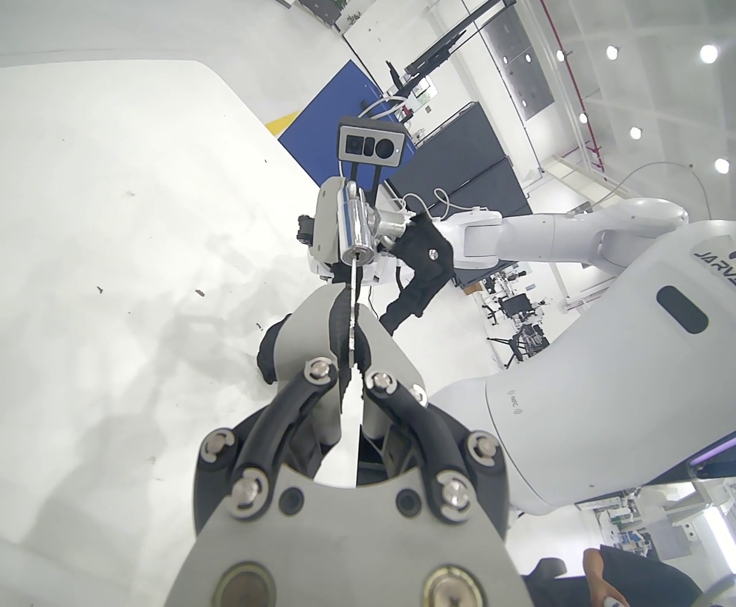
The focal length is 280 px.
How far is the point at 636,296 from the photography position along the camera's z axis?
324 mm

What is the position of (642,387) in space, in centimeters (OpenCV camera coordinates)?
(32.9, 9.0, 28.8)

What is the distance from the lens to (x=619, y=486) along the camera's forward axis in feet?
1.032

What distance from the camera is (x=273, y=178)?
0.564 metres

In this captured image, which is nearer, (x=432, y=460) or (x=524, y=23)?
(x=432, y=460)

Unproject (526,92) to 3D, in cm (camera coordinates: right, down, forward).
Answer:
(331.4, -408.8, 491.1)

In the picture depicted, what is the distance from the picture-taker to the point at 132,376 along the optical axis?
223 millimetres

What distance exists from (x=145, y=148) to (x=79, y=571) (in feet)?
1.426

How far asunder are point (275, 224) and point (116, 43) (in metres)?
1.762

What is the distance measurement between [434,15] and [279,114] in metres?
4.742

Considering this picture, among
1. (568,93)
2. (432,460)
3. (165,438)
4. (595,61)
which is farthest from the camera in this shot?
(568,93)

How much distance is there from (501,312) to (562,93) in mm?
4256

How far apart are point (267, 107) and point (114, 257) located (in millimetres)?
2656

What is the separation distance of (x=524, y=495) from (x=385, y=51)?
706.5 cm

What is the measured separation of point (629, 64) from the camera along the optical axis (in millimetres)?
3437

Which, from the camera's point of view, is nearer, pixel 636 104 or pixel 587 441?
pixel 587 441

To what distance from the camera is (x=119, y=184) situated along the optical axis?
0.291 meters

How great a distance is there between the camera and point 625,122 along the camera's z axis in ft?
13.755

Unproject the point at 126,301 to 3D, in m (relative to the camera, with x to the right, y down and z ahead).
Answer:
(-0.208, -0.006, 0.246)

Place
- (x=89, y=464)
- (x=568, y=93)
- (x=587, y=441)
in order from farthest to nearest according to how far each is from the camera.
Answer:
(x=568, y=93) > (x=587, y=441) > (x=89, y=464)

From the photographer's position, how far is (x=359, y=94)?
3.203 feet

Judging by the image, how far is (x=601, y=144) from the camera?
496.4 centimetres

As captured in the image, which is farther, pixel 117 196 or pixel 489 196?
pixel 489 196
